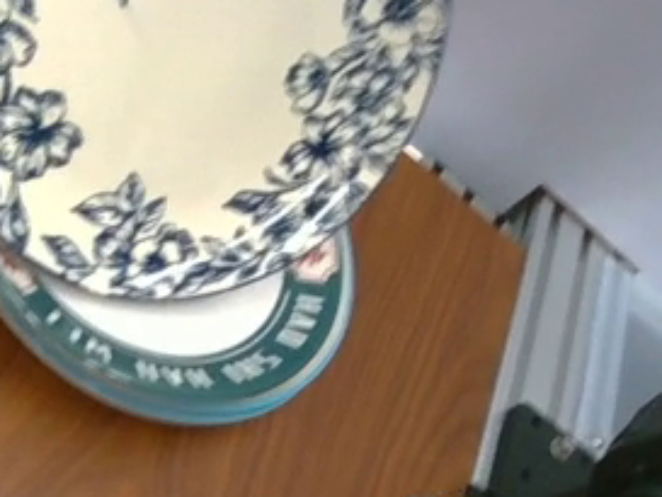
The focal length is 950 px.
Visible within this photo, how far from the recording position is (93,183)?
15.30 inches

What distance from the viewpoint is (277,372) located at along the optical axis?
42.7 cm

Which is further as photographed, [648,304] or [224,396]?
[648,304]

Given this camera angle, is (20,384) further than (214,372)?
No

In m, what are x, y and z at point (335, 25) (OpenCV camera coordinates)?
(0.000, -0.092, 0.411)

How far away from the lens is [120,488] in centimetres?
38.8

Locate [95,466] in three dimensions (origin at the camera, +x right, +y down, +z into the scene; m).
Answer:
(-0.100, 0.092, 0.386)

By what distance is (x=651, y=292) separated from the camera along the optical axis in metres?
0.74

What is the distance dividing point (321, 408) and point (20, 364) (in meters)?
0.16

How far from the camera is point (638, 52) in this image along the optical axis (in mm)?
645

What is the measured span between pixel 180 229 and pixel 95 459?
0.11m

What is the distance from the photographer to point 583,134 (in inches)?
27.11

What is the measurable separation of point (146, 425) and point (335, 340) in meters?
0.10

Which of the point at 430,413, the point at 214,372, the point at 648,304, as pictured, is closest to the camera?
the point at 214,372

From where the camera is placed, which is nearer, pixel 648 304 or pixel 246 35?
pixel 246 35

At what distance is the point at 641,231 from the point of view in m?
0.72

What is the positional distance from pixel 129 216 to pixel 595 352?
0.37 metres

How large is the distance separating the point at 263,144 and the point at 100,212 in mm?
78

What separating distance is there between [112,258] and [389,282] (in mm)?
214

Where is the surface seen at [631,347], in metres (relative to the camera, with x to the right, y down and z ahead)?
(0.204, 0.071, 0.686)

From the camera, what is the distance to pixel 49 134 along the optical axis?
368 mm

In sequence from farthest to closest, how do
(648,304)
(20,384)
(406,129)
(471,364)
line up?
(648,304)
(471,364)
(406,129)
(20,384)

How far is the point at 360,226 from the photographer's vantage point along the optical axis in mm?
579
